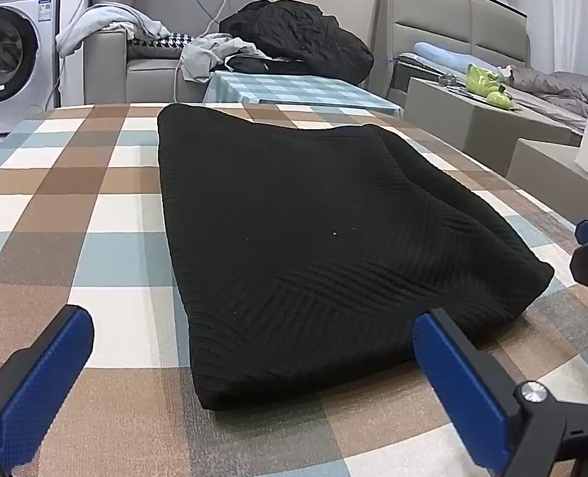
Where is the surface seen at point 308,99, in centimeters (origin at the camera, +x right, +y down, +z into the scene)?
(5.4, -45.4, 119.8)

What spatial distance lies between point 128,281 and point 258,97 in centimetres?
99.5

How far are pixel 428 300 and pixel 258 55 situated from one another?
1608mm

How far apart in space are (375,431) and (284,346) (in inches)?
2.33

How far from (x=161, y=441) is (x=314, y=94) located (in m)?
1.29

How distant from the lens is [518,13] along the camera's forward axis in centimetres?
307.5

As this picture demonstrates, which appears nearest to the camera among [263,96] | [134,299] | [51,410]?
[51,410]

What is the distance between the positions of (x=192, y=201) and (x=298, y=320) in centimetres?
13.3

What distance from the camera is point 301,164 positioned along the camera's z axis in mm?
365

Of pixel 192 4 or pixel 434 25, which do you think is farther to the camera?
pixel 434 25

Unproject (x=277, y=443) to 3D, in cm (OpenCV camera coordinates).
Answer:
(-0.5, 8.6, 14.3)

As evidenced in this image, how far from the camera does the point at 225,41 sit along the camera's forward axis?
148.5 centimetres

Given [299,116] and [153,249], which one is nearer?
[153,249]

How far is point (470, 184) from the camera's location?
1.461ft

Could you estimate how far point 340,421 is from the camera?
15.7cm

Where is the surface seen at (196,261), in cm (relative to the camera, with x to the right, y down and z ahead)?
(-5.6, 1.4, 21.5)

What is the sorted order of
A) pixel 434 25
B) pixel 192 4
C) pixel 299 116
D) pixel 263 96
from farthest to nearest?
pixel 434 25 → pixel 192 4 → pixel 263 96 → pixel 299 116

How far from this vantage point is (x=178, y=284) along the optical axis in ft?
0.66

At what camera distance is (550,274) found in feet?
0.78

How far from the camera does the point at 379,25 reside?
260.1cm

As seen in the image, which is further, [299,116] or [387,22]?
[387,22]

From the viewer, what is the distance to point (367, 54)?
1.74 meters

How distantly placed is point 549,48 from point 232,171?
14.978 ft
